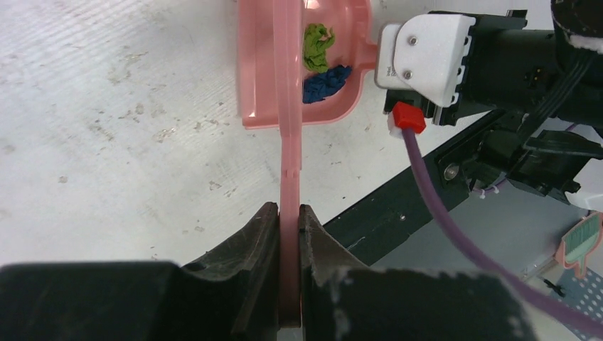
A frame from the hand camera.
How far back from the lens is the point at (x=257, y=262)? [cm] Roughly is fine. 8 centimetres or so.
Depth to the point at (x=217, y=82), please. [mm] 305 millimetres or so.
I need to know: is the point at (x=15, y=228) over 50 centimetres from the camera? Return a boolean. false
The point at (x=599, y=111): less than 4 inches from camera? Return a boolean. false
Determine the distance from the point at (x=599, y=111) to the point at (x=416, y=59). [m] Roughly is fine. 0.11 metres
